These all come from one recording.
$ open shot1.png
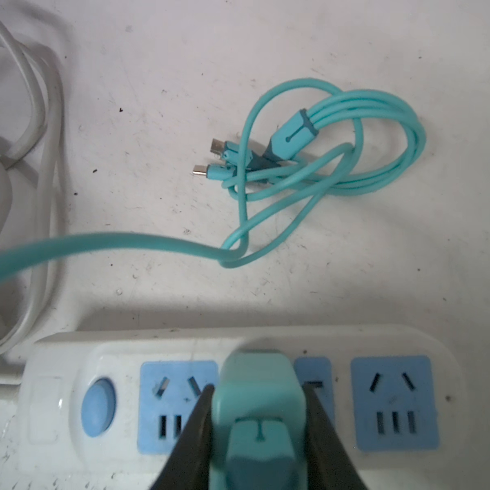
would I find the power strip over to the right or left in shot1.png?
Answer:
right
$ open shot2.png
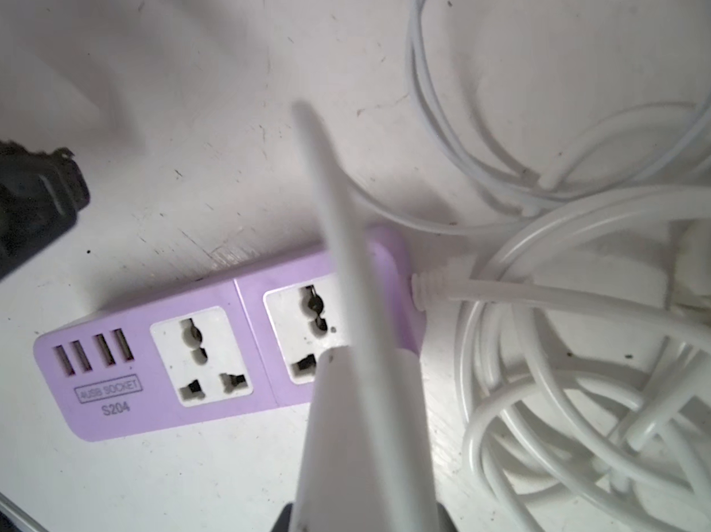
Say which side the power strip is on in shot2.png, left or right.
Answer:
left
